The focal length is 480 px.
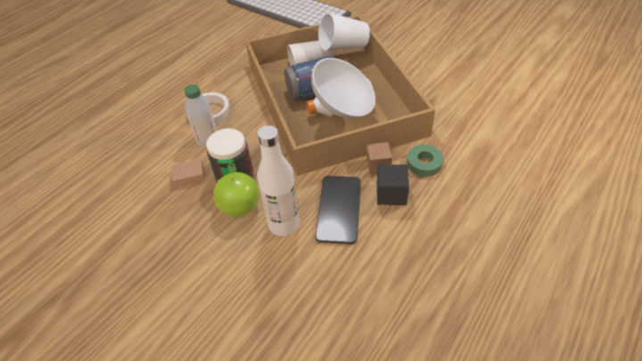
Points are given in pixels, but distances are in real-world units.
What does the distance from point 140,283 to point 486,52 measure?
0.964m

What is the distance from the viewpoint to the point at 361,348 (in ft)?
2.424

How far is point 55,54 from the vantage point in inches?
51.45

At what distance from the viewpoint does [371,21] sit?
133.7 centimetres

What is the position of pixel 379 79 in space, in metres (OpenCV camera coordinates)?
(0.141, -0.244, 1.161)

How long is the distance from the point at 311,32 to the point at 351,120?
29.0cm

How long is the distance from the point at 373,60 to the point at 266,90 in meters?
0.308

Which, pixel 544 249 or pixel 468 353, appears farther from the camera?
pixel 544 249

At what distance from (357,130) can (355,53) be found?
37.0cm

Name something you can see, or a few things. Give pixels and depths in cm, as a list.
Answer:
- cup [307,52]: 115.7 cm
- keyboard [283,5]: 138.4 cm
- bottle [199,115]: 97.8 cm
- phone [339,210]: 90.3 cm

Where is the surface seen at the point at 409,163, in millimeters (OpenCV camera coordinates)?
(176, -35, 960)

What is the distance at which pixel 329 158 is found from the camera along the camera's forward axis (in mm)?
971

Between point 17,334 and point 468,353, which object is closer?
point 468,353

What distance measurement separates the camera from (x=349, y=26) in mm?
1114

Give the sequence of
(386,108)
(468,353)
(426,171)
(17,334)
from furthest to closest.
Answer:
(386,108) → (426,171) → (17,334) → (468,353)

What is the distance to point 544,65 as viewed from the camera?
1.171m

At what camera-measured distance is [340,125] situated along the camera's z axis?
1061 mm

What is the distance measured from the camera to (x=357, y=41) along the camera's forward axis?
44.80 inches
